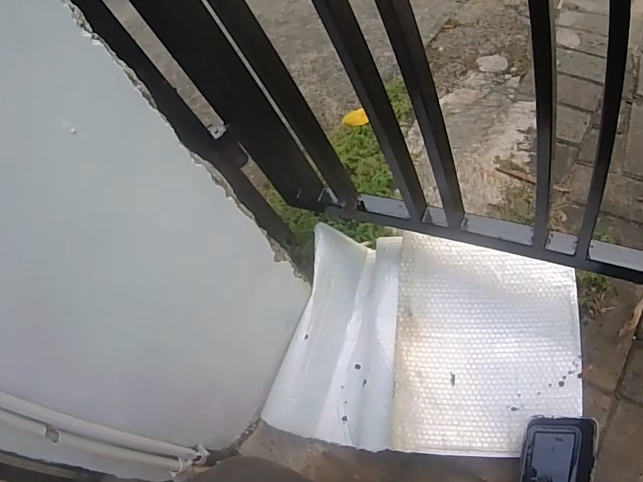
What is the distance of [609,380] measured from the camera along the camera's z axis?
0.614m

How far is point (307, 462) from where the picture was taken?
74.2 centimetres

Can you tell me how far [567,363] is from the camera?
642 mm

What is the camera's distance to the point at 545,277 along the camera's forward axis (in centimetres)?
71.8

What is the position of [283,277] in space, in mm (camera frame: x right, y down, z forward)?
(-62, 58, 731)

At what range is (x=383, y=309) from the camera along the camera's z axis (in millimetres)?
778

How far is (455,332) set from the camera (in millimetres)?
727

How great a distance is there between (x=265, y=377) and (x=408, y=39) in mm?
588

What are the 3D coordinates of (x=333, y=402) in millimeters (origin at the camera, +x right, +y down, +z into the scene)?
(22, 287, 777)

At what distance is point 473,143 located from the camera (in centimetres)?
94.2

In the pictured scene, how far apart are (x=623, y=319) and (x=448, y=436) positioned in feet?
1.172

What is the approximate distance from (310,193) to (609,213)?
56.5 cm

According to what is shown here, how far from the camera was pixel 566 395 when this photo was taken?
24.48 inches

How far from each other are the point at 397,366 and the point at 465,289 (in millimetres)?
178

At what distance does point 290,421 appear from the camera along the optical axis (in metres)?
0.742

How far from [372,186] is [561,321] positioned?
484 mm

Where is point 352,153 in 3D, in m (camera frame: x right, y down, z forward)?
(0.075, -0.209, 1.075)
